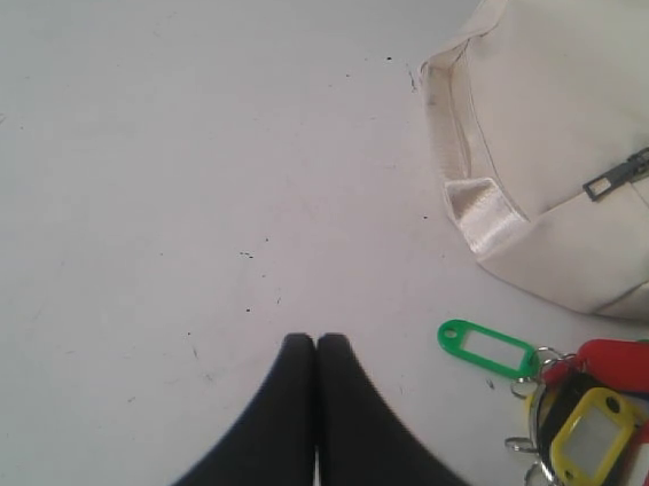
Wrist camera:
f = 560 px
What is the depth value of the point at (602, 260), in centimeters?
About 25.8 cm from the camera.
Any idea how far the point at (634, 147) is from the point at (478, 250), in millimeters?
91 mm or so.
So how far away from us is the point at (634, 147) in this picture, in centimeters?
Roughly 26.0 cm from the viewpoint.
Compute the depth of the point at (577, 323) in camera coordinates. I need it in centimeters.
Maybe 28.9 cm.
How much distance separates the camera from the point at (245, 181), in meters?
It's about 0.376 m away.
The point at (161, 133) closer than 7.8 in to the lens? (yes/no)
No
